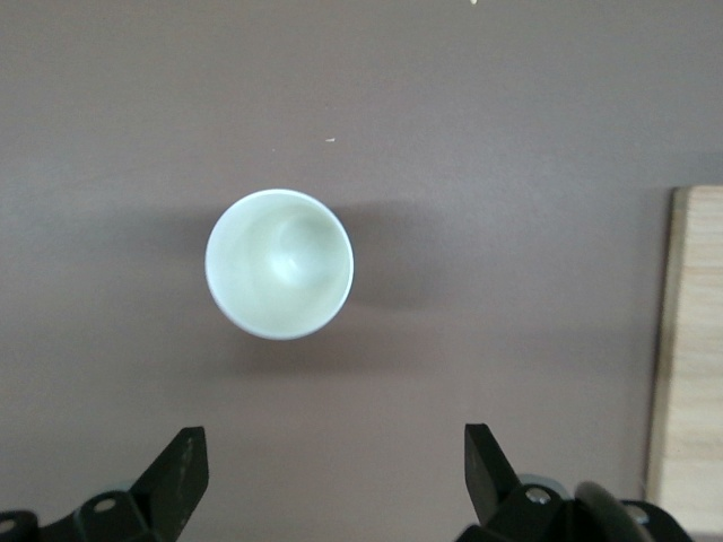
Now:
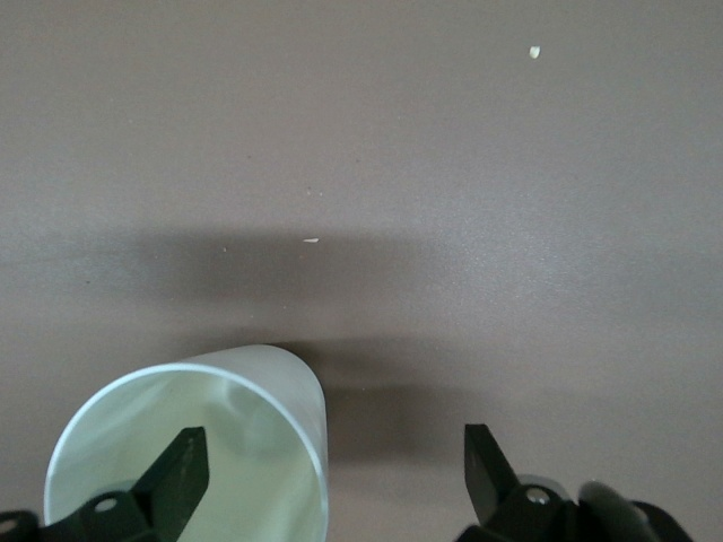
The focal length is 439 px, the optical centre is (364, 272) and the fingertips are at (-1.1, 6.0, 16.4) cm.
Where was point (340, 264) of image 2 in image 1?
[350, 155]
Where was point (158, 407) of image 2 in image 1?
[239, 246]
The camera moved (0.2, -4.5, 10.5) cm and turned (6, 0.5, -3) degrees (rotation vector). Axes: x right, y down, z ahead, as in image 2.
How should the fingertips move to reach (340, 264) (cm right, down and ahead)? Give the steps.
Same point in image 1: (350, 155)
Lens distortion: small
With the camera's turn undone = (350, 155) rotated by (-6, -0.5, 3) degrees = (351, 202)
Disparity in y = 202 - 264 = -62 px
Pixels from centre = 202 - 272 = -70 px
Depth = (focal length * move down - pixels from centre * move ahead) / disparity = (439 * (-4.5) - (-70) * 10.5) / (-62) = (-1975.5 - (-735)) / (-62) = -1240.5 / (-62) = 20.0 cm
Right of the camera = (x - centre x) * depth / focal length = (340 - 364) * 20.0 / 439 = -1.1 cm
Down from the camera = (y - centre y) * depth / focal length = (264 - 272) * 20.0 / 439 = -0.4 cm
Offset = (right, down, depth) - fingertips = (-1.1, -0.4, 20.0) - (-1.1, 6.0, 16.4) = (0.0, -6.4, 3.6) cm
Between the fingers? no
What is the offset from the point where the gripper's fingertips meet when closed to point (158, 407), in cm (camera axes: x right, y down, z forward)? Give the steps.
Same point in image 1: (239, 246)
Lens distortion: small
With the camera's turn undone = (239, 246) rotated by (-6, -0.5, 3) degrees = (235, 285)
Disparity in y = 285 - 407 = -122 px
Pixels from centre = 285 - 272 = 13 px
Depth = (focal length * move down - pixels from centre * move ahead) / disparity = (439 * (-4.5) - 13 * 10.5) / (-122) = (-1975.5 - 136.5) / (-122) = -2112 / (-122) = 17.3 cm
Right of the camera = (x - centre x) * depth / focal length = (158 - 364) * 17.3 / 439 = -8.1 cm
Down from the camera = (y - centre y) * depth / focal length = (407 - 272) * 17.3 / 439 = 5.3 cm
Offset = (right, down, depth) - fingertips = (-8.1, 5.3, 17.3) - (-1.1, 6.0, 16.4) = (-7.0, -0.7, 0.9) cm
Between the fingers? no
